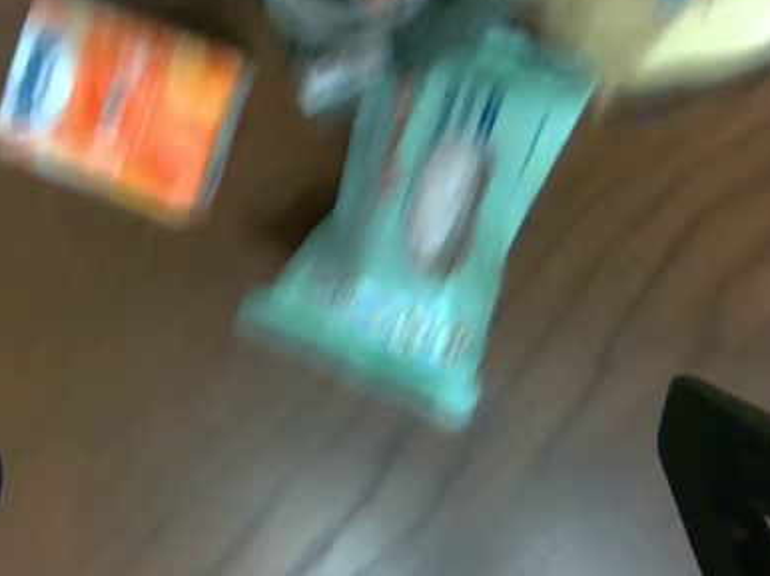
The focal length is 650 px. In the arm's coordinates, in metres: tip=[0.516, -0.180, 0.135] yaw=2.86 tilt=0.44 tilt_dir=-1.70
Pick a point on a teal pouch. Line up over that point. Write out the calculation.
Teal pouch: at (378, 305)
Going straight down, the gripper lands at: (337, 331)
Gap right in the picture ≈ 0.011 m
Gap up in the picture ≈ 0.007 m
Picture right, in the arm's axes = (cos(yaw), sin(yaw)) = (cos(2.86), sin(2.86)) = (-0.961, 0.278)
Picture up, in the arm's axes = (-sin(yaw), cos(yaw)) = (-0.278, -0.961)
Move = gap right * picture right + gap up * picture up = 0.011 * (-0.961, 0.278) + 0.007 * (-0.278, -0.961) = (-0.013, -0.004) m
Goal = tip + move = (0.516, -0.180) + (-0.013, -0.004) = (0.503, -0.184) m
Length of the move = sqrt((-0.013)^2 + (-0.004)^2) = 0.014 m
Lined up to begin with (within 0.02 m)? 0.014 < 0.02, so yes
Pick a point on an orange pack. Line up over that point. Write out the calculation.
Orange pack: at (124, 94)
Going straight down, the gripper lands at: (337, 331)
Gap right in the picture ≈ -0.066 m
Gap up in the picture ≈ 0.071 m
Picture right, in the arm's axes = (cos(yaw), sin(yaw)) = (cos(2.86), sin(2.86)) = (-0.961, 0.278)
Picture up, in the arm's axes = (-sin(yaw), cos(yaw)) = (-0.278, -0.961)
Move = gap right * picture right + gap up * picture up = -0.066 * (-0.961, 0.278) + 0.071 * (-0.278, -0.961) = (0.044, -0.087) m
Goal = tip + move = (0.516, -0.180) + (0.044, -0.087) = (0.560, -0.267) m
Length of the move = sqrt(0.044^2 + (-0.087)^2) = 0.097 m
Lined up to begin with (within 0.02 m)? 0.097 >= 0.02, so no
